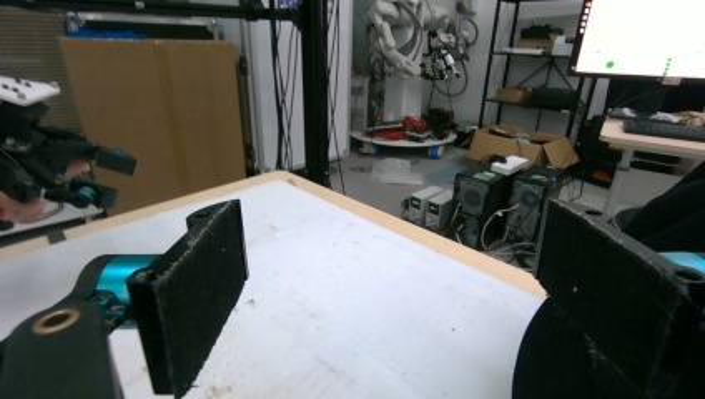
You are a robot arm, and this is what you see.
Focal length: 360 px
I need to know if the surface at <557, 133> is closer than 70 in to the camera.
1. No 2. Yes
1.
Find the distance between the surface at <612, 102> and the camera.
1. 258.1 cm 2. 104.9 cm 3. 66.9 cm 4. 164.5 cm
1.
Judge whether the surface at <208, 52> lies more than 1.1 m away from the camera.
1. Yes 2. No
1.
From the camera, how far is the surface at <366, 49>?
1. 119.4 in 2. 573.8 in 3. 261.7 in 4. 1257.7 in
1.
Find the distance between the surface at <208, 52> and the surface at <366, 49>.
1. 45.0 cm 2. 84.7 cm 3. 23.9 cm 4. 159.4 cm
4.
